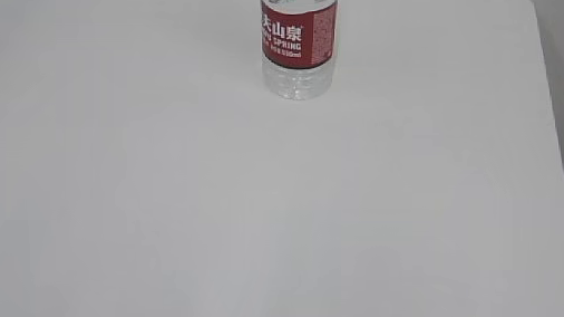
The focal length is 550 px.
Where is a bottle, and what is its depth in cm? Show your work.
Pixel: (299, 41)
Endpoints: (261, 42), (334, 42)
Apparent size = 334 - 261 = 73 px
Actual size ≈ 6.2 cm
Depth = focal length · actual size / apparent size = 550 · 6.2 / 73 = 46.7 cm
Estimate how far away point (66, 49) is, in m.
0.501
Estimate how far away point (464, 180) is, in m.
0.449
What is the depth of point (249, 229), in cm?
39.8
